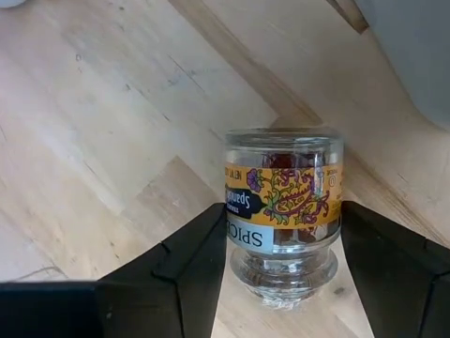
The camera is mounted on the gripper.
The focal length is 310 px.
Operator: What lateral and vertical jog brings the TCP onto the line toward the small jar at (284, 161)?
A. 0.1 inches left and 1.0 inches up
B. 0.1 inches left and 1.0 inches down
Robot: A
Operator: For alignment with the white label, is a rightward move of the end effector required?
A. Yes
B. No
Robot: B
